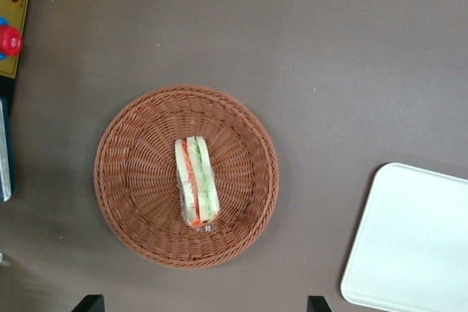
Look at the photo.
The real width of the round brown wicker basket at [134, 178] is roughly 292 millimetres.
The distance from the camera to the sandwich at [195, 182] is 504 millimetres.
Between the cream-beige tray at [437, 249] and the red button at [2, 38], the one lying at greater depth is the cream-beige tray.
